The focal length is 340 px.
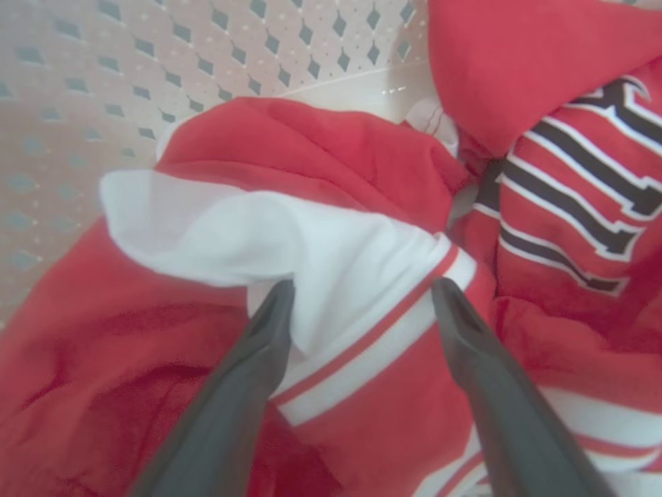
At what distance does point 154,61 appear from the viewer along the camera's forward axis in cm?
15.2

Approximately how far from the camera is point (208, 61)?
6.26 inches

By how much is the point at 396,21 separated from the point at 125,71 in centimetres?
12.1

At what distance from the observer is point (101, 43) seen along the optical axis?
0.136 metres

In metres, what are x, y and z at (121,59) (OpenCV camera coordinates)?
(-0.084, -0.076, 0.145)

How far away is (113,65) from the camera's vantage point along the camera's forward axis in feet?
0.477

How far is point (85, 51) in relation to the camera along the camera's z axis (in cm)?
13.6

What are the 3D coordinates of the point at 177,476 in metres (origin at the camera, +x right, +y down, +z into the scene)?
(-0.025, 0.037, 0.055)

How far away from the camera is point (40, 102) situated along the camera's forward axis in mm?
140

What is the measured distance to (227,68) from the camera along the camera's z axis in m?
0.163

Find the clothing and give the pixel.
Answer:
[352,277]

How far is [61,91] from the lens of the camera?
0.143 meters
